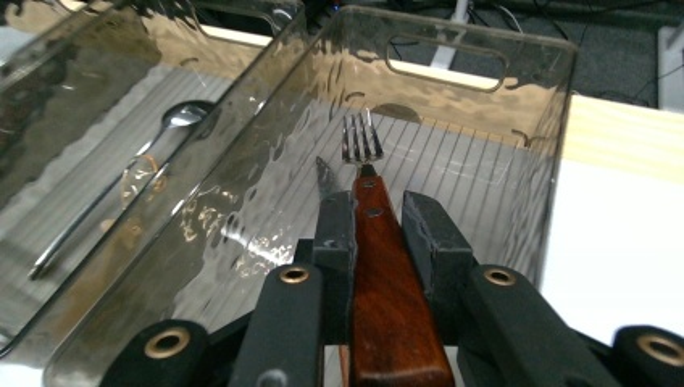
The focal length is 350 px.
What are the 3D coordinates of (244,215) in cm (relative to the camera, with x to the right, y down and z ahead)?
(-5.9, 1.3, 21.5)

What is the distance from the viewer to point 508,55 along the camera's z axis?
0.746 ft

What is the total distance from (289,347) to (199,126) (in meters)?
0.16

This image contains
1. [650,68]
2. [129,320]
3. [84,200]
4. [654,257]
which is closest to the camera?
[129,320]

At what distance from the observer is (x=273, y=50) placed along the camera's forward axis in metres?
0.24

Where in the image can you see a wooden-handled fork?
(379, 242)

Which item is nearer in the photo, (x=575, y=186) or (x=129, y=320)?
(x=129, y=320)

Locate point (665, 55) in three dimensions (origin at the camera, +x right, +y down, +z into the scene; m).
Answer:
(1.127, -0.484, 1.212)

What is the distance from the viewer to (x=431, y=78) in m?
0.26

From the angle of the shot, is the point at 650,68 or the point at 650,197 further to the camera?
the point at 650,68

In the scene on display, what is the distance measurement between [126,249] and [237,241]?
65mm

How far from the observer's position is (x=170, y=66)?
340 mm

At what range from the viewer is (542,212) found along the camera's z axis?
15.4 cm

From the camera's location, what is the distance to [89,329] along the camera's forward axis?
135mm

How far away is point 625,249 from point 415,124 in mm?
157

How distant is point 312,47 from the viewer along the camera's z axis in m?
0.23

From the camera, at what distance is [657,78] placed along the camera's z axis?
1176 millimetres

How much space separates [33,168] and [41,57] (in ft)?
0.27
